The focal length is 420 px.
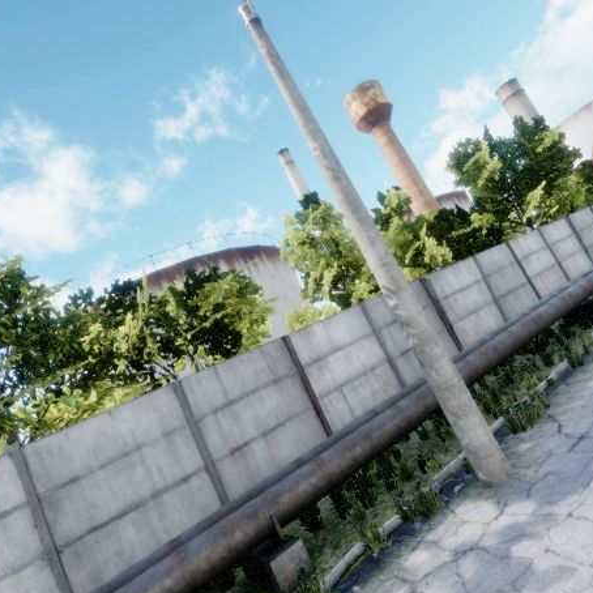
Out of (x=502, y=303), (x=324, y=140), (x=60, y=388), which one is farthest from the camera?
(x=502, y=303)

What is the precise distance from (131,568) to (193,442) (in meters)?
2.85

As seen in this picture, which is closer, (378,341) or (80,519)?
(80,519)

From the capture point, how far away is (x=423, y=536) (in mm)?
5591

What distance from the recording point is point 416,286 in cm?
1372

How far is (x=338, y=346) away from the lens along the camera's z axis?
1150 cm

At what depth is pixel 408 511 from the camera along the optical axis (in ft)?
19.7

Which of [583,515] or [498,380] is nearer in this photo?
[583,515]

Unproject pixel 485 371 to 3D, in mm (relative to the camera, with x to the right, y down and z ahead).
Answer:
(4355, 1715, 9351)

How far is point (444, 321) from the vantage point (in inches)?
536

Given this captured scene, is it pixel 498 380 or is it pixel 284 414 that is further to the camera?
pixel 498 380

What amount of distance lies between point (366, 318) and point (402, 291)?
5987mm

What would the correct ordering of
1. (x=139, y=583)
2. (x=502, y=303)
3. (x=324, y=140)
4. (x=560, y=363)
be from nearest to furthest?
(x=139, y=583)
(x=324, y=140)
(x=560, y=363)
(x=502, y=303)

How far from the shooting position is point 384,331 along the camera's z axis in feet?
40.8

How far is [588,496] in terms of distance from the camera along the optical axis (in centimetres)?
456

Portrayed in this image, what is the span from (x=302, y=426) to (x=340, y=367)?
197 centimetres

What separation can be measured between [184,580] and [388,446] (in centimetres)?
387

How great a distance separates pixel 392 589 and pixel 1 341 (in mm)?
8474

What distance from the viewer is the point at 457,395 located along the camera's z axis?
605 cm

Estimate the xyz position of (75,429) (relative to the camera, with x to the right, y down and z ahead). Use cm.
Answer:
(-411, 248, 811)

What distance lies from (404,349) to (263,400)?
4873 millimetres

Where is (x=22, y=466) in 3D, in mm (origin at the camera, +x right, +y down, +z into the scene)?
(-4772, 2989, 7679)

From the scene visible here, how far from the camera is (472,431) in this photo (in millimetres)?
5966
